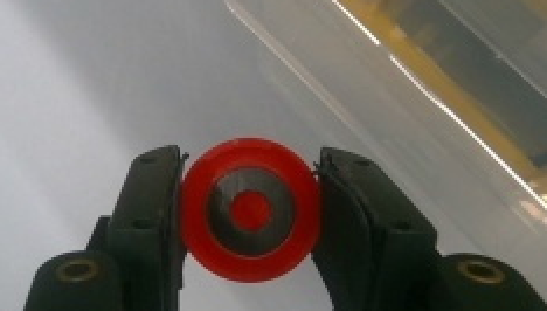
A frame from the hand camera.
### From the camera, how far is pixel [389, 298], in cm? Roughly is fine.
8 cm

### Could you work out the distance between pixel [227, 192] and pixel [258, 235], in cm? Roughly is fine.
1 cm

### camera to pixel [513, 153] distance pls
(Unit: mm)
284 mm

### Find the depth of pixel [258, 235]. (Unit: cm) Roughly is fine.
10 cm

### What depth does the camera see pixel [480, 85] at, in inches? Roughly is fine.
11 in

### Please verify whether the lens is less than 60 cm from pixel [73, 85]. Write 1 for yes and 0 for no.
1

